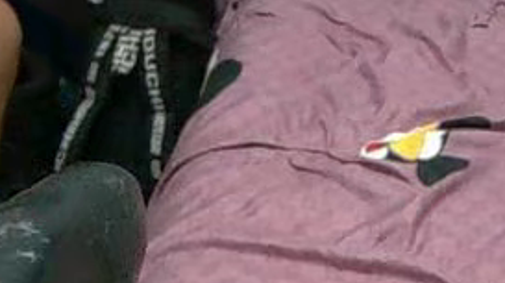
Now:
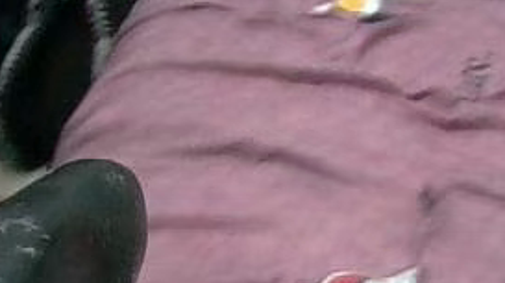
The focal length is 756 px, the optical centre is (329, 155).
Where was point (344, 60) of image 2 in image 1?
[398, 236]
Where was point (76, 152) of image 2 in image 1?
out of view
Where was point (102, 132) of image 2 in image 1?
out of view
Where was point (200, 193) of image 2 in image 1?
out of view
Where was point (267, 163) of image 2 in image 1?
out of view
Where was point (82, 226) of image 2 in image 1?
on the gripper
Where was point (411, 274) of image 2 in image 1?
out of view
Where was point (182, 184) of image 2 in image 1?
out of view
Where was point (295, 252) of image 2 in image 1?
out of view
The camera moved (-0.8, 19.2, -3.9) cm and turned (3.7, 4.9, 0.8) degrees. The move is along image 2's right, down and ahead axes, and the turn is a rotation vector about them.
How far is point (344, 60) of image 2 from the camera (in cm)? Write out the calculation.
Match in image 1: (398, 236)
Lens distortion: small
With the camera's turn undone = (398, 236) rotated by (-3.7, -4.9, -0.8) degrees = (335, 285)
Parallax in y = 285 - 60 = 225 px
Pixels from centre = 285 - 155 = 130 px
Depth = (focal length * move down - pixels from centre * move ahead) / parallax = (756 * 19.2 - 130 * (-3.9)) / 225 = (14515.2 - (-507)) / 225 = 15022.2 / 225 = 66.8 cm
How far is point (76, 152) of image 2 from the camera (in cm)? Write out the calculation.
Match in image 1: out of view, so can't triangulate
Estimated depth ≈ 55.4 cm
